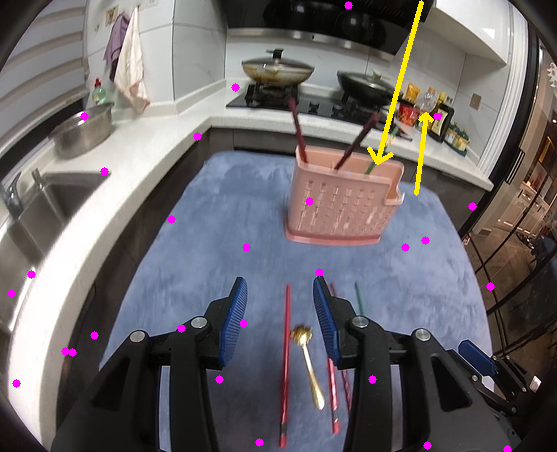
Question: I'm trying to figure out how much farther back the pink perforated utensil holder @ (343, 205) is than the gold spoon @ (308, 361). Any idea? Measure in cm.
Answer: about 7.4 cm

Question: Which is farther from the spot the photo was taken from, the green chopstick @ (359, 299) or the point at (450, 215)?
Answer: the point at (450, 215)

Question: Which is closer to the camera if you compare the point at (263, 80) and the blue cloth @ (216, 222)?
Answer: the blue cloth @ (216, 222)

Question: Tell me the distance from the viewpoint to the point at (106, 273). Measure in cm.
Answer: about 28.2 cm

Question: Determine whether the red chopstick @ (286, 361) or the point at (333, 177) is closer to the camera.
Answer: the red chopstick @ (286, 361)

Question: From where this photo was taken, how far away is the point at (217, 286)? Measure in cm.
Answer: about 29.7 cm

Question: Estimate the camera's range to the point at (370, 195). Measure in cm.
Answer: about 29.3 cm

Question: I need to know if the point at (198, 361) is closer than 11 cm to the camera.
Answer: yes

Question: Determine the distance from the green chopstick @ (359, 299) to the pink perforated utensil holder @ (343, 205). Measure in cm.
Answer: about 14.7 cm

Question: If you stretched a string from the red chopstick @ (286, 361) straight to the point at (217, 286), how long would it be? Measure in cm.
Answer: about 14.6 cm

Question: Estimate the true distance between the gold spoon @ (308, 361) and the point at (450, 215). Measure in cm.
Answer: about 106.1 cm

